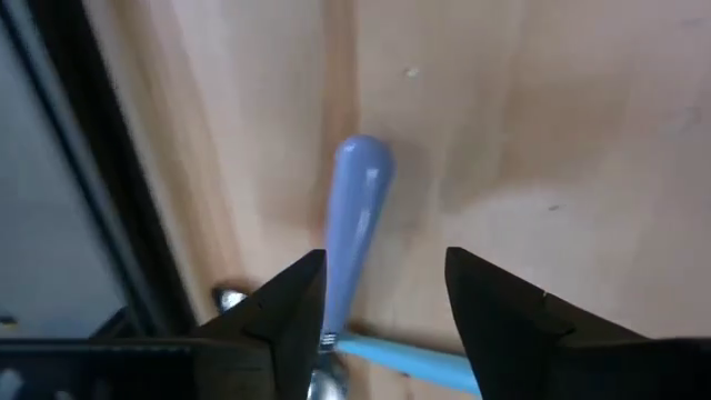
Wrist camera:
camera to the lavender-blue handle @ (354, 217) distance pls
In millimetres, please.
107 mm
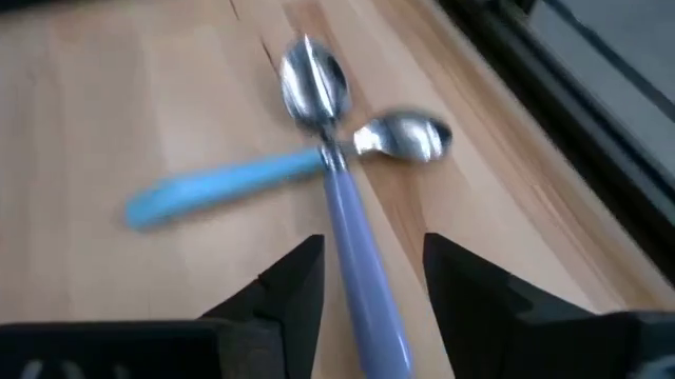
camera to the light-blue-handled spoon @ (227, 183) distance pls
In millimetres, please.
149 mm
